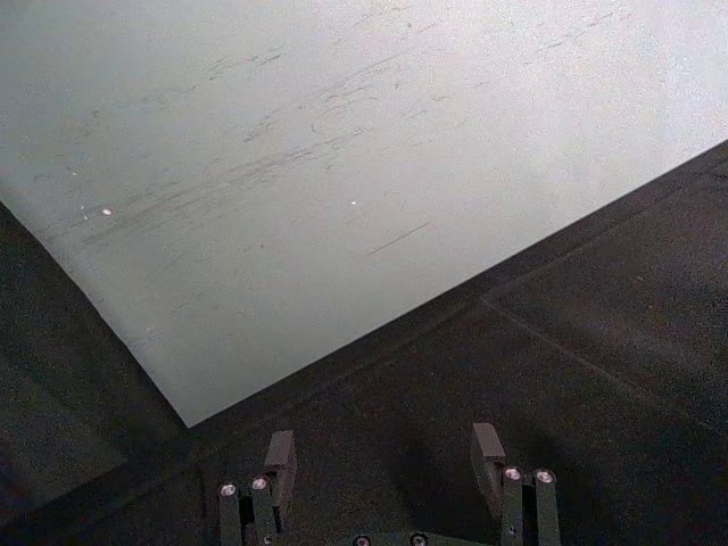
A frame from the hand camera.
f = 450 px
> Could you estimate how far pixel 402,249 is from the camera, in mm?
Roughly 787 millimetres.
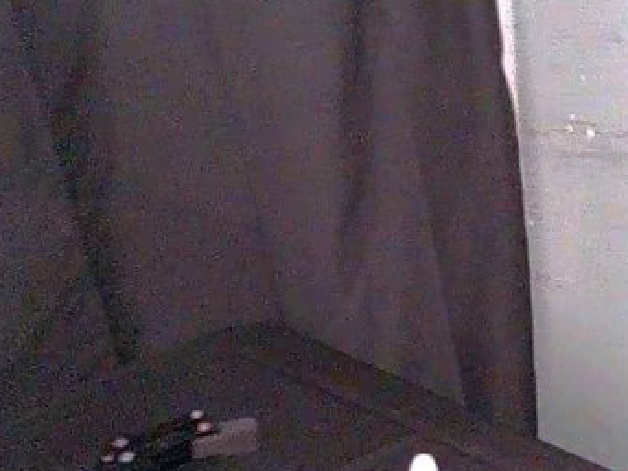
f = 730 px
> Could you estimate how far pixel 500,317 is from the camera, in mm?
Roughly 892 millimetres.
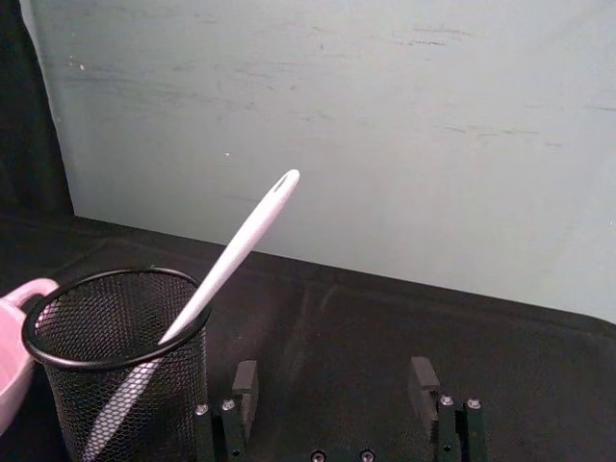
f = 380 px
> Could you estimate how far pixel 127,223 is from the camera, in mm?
Roughly 931 millimetres.
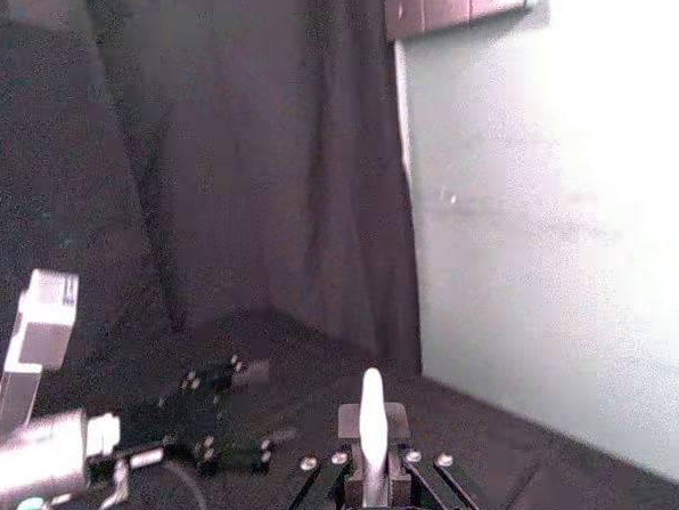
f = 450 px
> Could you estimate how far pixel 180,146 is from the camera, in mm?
Roughly 752 millimetres.
